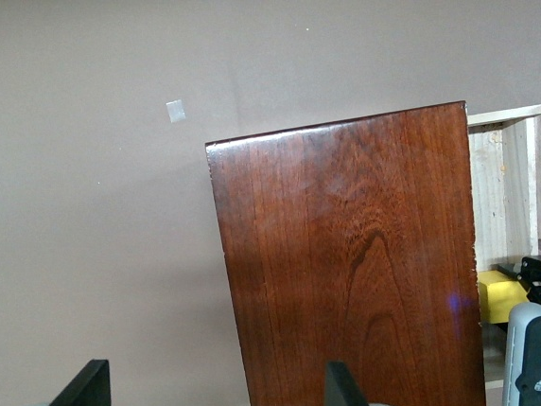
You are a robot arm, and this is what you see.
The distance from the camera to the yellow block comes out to 16.4 inches.
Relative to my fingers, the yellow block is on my right.
